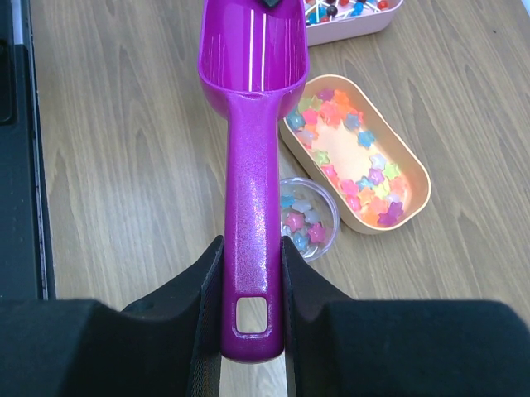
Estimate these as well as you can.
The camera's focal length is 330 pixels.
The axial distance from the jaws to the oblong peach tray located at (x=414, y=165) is 18.3 centimetres.
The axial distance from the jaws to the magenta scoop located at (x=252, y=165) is 1.9 centimetres.
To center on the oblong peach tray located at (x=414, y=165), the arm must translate right.
